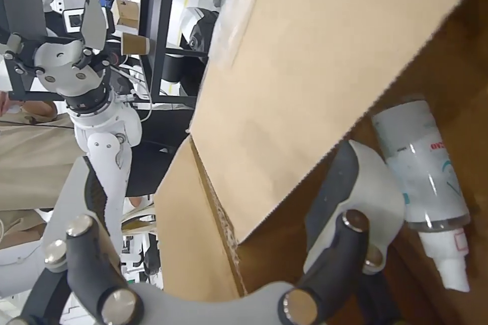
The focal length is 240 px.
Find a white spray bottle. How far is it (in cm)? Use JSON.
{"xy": [425, 177], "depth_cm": 16.1}
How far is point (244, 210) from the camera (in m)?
0.158
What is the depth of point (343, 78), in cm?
8.8
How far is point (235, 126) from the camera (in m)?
0.158
